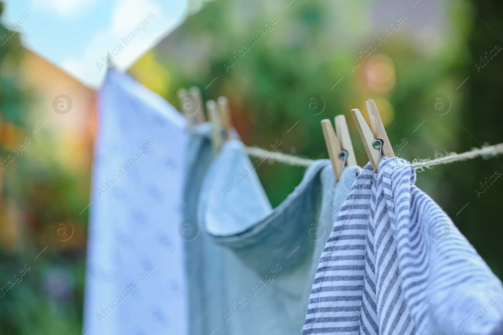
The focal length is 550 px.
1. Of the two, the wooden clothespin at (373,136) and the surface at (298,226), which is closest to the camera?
The closer one is the wooden clothespin at (373,136).
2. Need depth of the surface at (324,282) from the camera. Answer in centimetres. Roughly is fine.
Somewhere near 53 cm.
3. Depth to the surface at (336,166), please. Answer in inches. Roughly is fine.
It's roughly 23 in from the lens.
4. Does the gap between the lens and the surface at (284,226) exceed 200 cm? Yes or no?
No
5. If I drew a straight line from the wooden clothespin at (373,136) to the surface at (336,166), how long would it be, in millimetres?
Approximately 83 mm.
